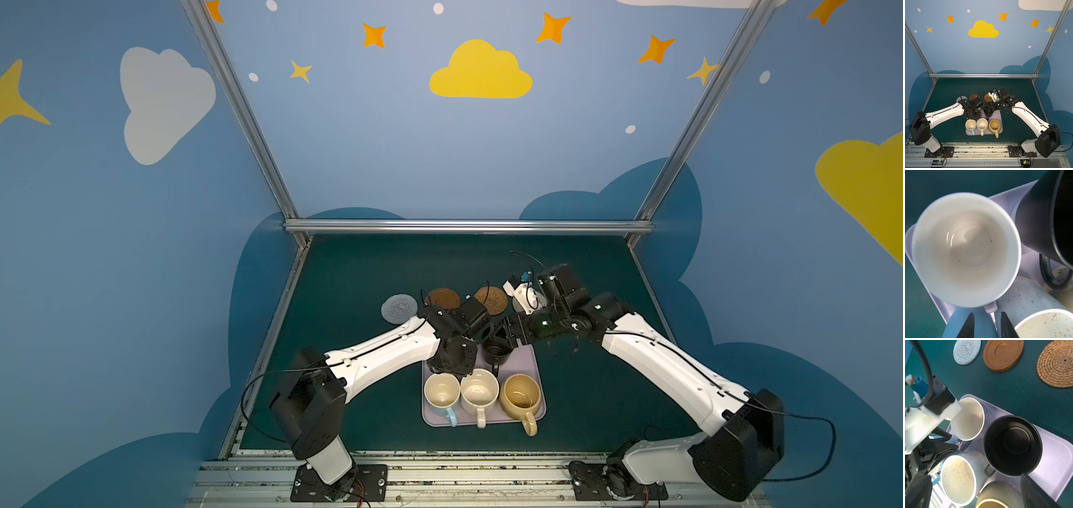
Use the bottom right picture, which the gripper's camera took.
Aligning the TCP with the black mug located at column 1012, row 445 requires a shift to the right.
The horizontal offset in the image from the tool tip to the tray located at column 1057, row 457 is 7 inches to the right.
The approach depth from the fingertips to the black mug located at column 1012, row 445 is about 5 inches.
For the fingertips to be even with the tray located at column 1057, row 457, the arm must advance 4 inches.
